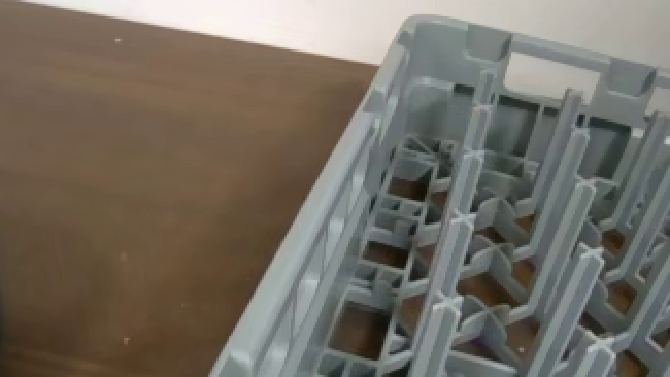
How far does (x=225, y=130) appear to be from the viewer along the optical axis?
1.601ft

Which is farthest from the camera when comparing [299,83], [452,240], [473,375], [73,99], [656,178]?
[299,83]

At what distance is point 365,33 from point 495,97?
0.19m

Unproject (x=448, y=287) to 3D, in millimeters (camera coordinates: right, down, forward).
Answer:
(49, 42, 284)

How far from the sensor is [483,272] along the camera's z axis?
37.1cm

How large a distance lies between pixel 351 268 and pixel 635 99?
0.24 meters

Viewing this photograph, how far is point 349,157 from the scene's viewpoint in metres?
0.28

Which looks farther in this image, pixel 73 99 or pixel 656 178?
pixel 73 99

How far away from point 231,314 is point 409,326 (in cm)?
8.9

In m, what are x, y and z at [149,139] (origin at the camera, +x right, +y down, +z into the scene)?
(-0.126, -0.034, 0.466)

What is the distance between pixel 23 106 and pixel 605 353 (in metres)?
0.42

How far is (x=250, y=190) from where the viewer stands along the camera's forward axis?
43.0 cm

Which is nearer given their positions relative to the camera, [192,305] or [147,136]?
[192,305]

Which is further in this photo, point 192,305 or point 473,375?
point 192,305

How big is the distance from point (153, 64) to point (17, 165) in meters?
0.17

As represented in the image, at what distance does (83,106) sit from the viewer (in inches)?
19.35

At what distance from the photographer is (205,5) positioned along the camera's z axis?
2.002 ft

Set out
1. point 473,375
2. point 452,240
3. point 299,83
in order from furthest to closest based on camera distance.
point 299,83, point 473,375, point 452,240

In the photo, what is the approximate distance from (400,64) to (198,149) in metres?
0.16

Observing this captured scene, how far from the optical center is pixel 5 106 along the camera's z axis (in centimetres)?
47.7

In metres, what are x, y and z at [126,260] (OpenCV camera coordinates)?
(-0.110, 0.038, 0.363)

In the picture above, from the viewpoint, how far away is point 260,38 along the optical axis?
0.62 meters

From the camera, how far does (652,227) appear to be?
37.3cm
